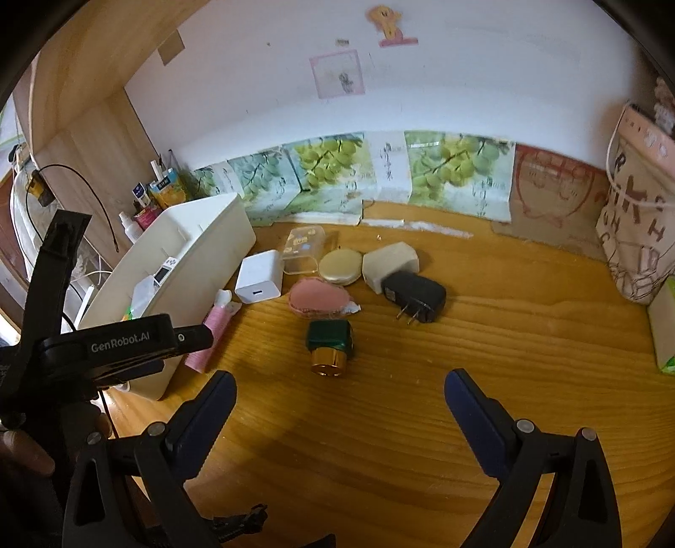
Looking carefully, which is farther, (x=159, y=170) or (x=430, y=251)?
(x=159, y=170)

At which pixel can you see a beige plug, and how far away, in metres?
(390, 264), 0.267 metres

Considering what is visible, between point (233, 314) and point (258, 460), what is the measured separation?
6.90 inches

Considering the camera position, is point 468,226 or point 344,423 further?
point 468,226

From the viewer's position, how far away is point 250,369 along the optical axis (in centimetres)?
25.7

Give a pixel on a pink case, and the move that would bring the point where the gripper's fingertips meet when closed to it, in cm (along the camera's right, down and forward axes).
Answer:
(319,297), offset (-2.5, -3.7, 14.4)

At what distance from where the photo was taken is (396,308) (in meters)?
0.26

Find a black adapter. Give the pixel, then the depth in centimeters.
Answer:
(416, 295), 23.5 centimeters

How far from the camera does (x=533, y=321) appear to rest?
20.9 cm

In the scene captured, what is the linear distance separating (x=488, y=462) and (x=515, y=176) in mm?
368

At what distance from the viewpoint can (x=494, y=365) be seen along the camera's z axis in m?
0.20

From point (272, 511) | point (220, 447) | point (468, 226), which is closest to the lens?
point (272, 511)

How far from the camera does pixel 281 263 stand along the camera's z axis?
312 millimetres

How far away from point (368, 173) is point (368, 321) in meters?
0.26

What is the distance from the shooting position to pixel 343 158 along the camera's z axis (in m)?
0.38

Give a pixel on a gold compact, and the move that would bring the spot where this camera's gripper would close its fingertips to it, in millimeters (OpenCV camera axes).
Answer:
(340, 266), offset (-3, -73, 165)

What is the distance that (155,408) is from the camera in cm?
24.8

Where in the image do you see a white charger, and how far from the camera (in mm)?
[260, 276], 296 mm

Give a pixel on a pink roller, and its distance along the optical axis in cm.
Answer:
(221, 320), 28.3 cm

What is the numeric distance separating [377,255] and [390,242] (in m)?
0.05

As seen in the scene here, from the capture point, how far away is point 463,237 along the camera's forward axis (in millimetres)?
296

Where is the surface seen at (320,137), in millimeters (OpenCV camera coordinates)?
(-34, -257, 360)

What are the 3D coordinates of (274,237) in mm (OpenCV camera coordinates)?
(-106, -94, 390)
